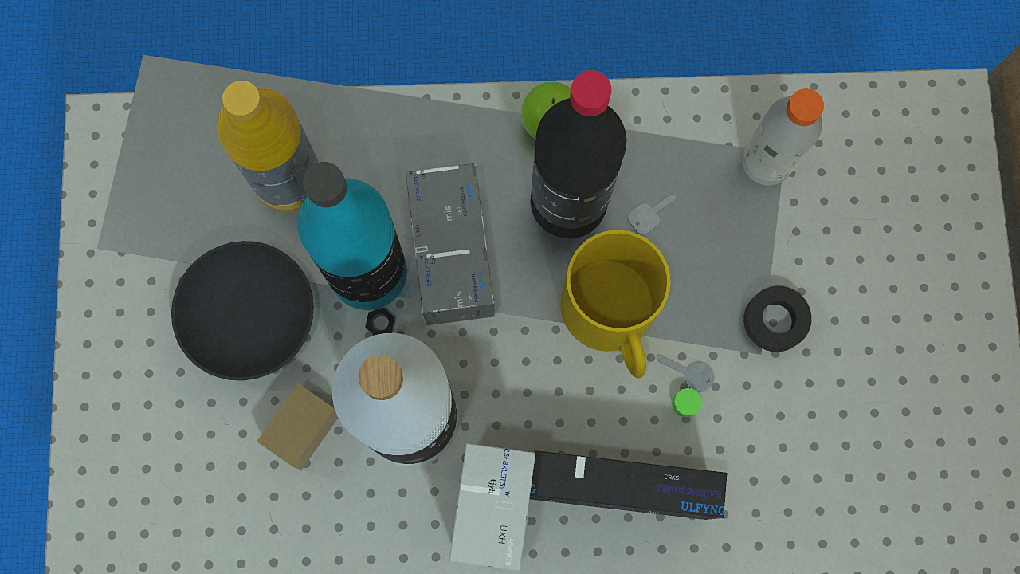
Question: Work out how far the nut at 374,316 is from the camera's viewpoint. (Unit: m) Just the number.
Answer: 1.150

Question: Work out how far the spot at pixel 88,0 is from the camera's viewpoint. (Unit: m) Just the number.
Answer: 2.081

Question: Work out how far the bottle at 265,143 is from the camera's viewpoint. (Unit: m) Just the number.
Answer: 1.019

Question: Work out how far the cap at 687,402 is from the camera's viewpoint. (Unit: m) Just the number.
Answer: 1.127

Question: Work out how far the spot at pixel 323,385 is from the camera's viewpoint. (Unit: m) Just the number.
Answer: 1.147

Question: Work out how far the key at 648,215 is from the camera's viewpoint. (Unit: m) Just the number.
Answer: 1.180

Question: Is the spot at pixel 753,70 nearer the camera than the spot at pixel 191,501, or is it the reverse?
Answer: spot at pixel 191,501

